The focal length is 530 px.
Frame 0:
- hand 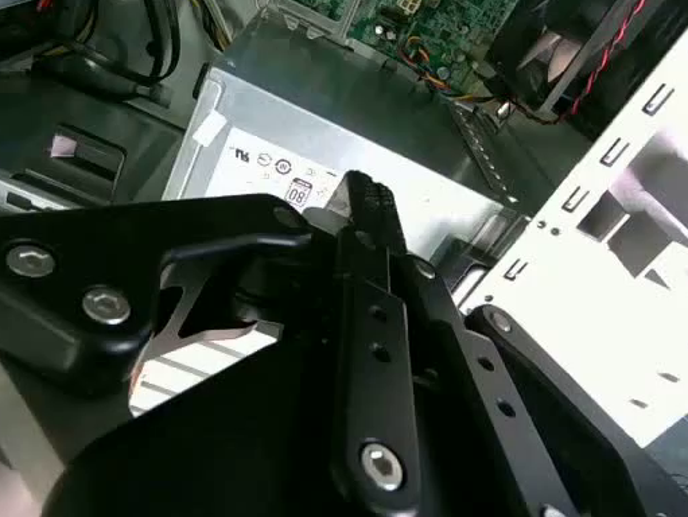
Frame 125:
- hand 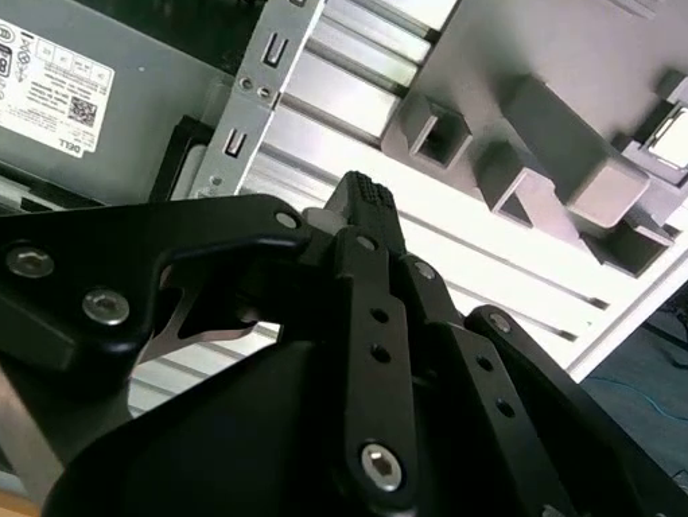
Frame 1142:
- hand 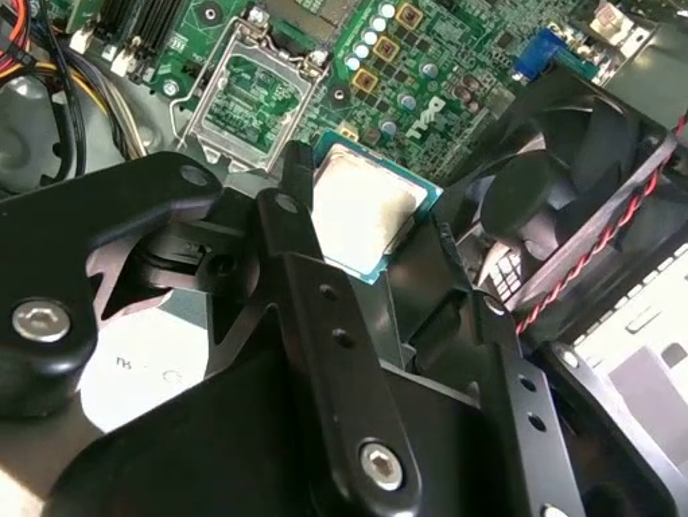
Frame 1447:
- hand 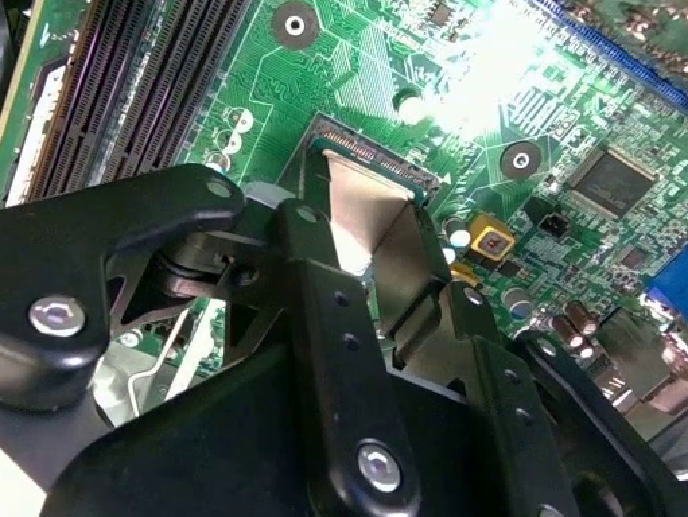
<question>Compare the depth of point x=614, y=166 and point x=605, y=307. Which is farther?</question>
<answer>point x=605, y=307</answer>
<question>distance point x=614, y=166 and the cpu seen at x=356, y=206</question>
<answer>78 mm</answer>
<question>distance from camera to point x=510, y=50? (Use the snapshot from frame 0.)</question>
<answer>259 mm</answer>
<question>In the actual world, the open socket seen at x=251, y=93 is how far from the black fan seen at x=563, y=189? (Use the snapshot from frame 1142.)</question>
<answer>165 mm</answer>
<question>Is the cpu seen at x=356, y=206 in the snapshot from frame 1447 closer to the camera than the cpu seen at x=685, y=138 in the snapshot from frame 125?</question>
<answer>yes</answer>
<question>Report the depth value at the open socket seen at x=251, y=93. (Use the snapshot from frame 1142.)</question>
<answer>275 mm</answer>
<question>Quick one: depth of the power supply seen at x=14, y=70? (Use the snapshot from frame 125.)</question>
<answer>195 mm</answer>
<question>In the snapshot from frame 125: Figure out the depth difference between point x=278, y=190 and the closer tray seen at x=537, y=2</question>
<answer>79 mm</answer>
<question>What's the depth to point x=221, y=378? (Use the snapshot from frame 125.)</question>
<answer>77 mm</answer>
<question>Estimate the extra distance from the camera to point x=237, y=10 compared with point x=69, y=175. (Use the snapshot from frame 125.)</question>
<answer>65 mm</answer>
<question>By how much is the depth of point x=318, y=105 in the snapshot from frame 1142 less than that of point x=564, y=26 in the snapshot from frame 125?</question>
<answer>47 mm</answer>
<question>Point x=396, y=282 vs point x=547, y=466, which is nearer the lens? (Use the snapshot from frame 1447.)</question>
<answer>point x=547, y=466</answer>
